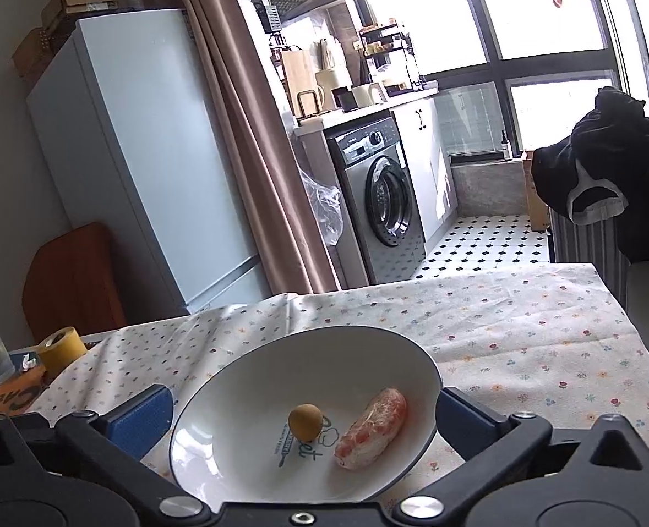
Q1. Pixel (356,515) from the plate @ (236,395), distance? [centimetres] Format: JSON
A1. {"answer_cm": 30.6}

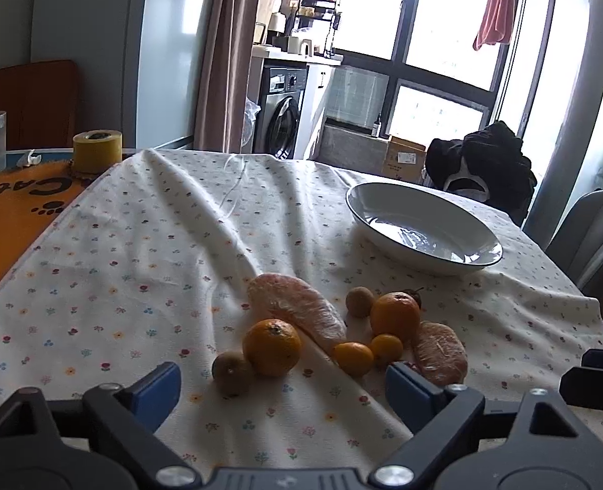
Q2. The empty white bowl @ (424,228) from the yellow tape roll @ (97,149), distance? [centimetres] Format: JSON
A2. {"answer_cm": 48.0}

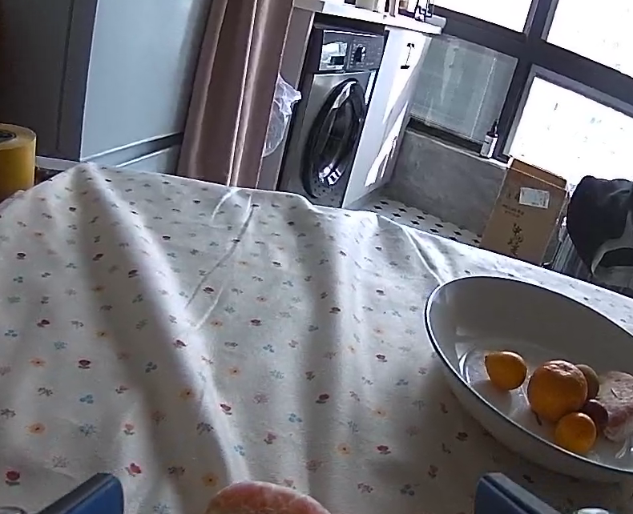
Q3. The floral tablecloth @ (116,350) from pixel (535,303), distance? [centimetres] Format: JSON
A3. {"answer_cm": 30.5}

